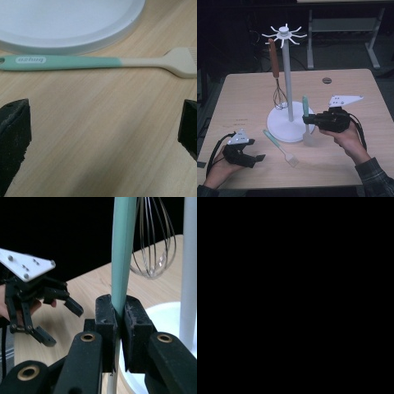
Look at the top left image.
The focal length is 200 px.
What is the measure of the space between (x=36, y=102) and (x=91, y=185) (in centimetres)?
7.2

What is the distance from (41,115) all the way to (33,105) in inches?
0.41

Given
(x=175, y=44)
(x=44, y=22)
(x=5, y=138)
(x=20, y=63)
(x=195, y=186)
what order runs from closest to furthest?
(x=5, y=138) → (x=195, y=186) → (x=20, y=63) → (x=44, y=22) → (x=175, y=44)

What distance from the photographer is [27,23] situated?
17.4 centimetres

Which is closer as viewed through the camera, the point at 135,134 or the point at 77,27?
the point at 135,134

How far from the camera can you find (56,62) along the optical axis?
0.16 meters

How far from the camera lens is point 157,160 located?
140mm

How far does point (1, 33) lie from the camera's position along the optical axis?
0.16 m

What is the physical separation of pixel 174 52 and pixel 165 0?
0.09 metres

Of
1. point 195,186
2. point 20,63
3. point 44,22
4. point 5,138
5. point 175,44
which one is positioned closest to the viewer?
point 5,138

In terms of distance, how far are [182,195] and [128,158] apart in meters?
0.04

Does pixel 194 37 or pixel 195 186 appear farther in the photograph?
pixel 194 37

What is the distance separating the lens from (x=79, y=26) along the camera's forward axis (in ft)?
0.59

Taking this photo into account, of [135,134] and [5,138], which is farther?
[135,134]

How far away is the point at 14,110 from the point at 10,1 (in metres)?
0.15

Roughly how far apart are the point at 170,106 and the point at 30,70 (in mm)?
119

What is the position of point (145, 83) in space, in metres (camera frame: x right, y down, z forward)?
(0.040, -0.013, 0.171)

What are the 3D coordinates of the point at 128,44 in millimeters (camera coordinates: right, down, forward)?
(29, -52, 191)

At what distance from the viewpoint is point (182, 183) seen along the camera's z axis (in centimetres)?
13.5

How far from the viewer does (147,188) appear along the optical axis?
13.1 cm

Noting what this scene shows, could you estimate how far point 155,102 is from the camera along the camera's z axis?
0.16 metres

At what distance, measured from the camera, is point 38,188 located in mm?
121

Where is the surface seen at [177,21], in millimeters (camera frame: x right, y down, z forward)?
(87, -85, 218)
